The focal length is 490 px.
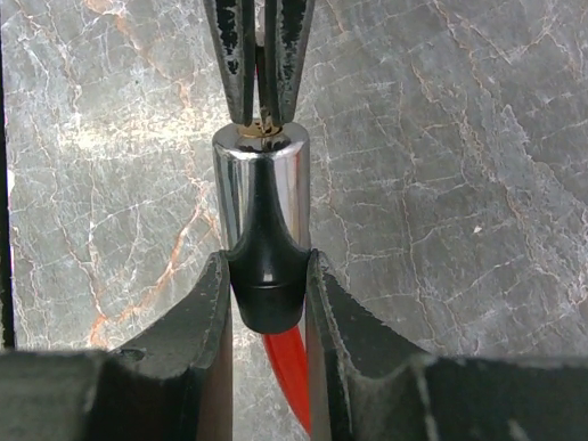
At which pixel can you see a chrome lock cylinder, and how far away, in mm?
(259, 199), 121 mm

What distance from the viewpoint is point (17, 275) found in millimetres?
233

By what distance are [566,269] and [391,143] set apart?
0.325 feet

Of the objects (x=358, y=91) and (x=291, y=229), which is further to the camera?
(x=358, y=91)

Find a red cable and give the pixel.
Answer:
(292, 369)

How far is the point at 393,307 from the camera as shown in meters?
0.230

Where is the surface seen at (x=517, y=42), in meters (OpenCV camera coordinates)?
(0.108, -0.086, 0.238)

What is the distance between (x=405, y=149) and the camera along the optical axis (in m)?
0.235

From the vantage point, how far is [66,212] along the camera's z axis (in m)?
0.236

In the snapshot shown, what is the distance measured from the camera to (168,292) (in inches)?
9.12

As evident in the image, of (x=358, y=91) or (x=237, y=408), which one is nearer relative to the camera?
(x=237, y=408)

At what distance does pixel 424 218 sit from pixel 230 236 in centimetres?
12.9

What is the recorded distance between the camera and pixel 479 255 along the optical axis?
0.757 ft

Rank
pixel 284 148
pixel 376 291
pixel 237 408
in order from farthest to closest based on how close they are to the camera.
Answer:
pixel 376 291, pixel 284 148, pixel 237 408

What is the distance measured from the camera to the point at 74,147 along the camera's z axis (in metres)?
0.238

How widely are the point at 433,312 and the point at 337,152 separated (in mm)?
87

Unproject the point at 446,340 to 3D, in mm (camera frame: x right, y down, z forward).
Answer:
(69, 54, 228)

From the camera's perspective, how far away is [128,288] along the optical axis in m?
0.232
